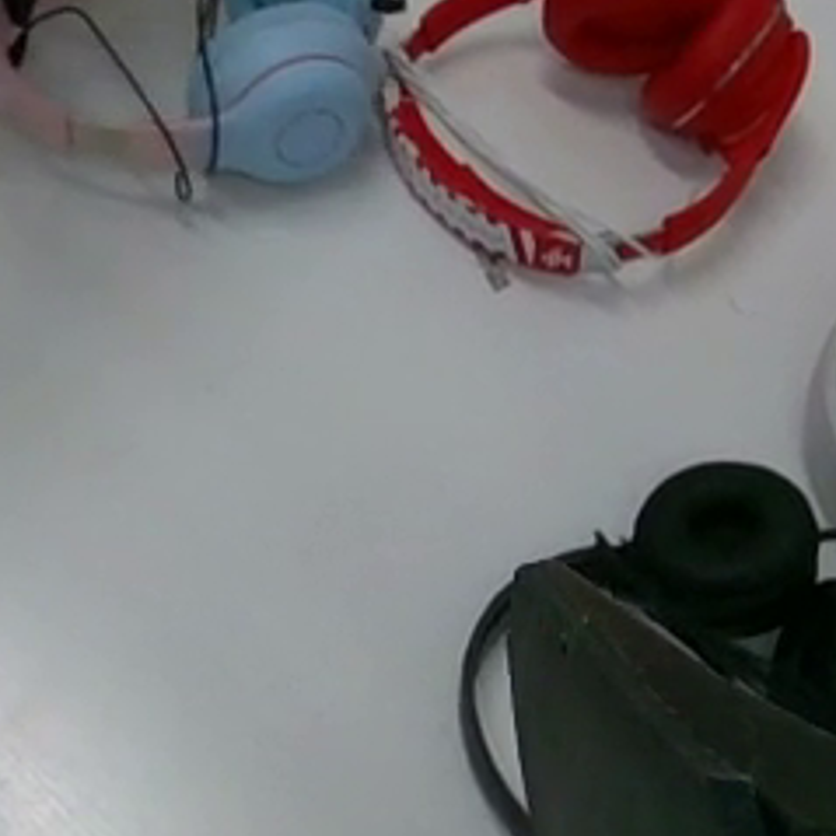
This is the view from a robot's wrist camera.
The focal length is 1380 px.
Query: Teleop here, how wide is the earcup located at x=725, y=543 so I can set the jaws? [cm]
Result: 6.7 cm or so.
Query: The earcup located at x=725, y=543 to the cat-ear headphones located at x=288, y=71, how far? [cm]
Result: Best guess: 27.6 cm.
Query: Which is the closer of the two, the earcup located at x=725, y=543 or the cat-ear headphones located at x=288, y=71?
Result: the earcup
